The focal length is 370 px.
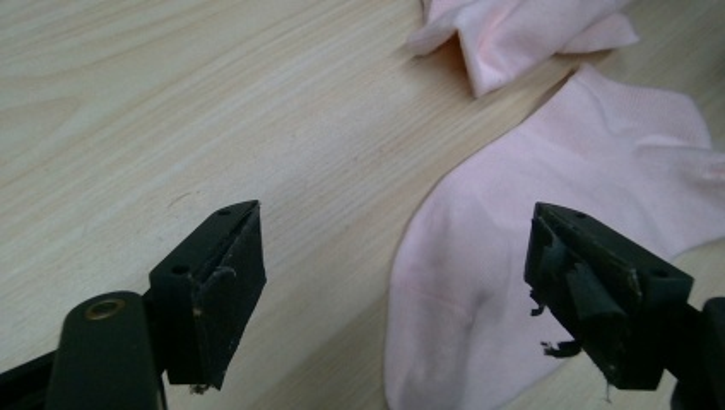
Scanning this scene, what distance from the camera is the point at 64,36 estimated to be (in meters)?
0.154

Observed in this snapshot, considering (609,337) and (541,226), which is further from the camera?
(541,226)

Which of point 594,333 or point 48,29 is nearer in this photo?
point 594,333

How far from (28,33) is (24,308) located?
0.375 ft

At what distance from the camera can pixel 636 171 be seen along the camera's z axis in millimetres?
159

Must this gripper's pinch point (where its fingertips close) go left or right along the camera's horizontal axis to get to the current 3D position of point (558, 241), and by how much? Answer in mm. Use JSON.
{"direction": "right", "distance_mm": 36}

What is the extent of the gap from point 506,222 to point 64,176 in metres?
0.167

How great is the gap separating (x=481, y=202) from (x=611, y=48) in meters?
0.122

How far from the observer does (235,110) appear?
0.151m

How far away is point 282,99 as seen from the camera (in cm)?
15.6

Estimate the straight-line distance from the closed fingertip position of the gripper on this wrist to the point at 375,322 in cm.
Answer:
3.7

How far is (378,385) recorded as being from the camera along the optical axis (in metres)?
0.121

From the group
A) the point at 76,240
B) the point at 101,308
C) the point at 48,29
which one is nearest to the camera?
the point at 101,308

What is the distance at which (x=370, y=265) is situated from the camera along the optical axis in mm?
135

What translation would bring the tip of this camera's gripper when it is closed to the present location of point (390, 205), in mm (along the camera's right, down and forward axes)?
(1, -7, 31)

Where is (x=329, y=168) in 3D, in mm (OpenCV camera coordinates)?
(-13, -15, 147)

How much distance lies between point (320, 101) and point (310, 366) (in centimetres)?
10.4

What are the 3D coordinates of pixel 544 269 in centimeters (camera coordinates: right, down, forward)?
(4.4, 1.5, 8.9)

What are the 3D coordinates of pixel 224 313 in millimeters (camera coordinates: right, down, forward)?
(-28, 22, 74)

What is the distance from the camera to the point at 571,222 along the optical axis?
3.30 inches

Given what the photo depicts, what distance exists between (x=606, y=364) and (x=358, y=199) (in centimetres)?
9.4

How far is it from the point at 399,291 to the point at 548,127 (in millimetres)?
99

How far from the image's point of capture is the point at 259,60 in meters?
0.162

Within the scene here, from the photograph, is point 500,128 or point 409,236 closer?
point 409,236

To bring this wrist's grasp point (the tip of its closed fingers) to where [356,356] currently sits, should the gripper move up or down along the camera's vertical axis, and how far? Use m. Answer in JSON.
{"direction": "down", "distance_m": 0.043}

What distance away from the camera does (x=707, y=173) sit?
5.87 inches

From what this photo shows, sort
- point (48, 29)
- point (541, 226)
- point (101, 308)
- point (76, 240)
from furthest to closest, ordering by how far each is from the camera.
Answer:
point (48, 29)
point (76, 240)
point (541, 226)
point (101, 308)
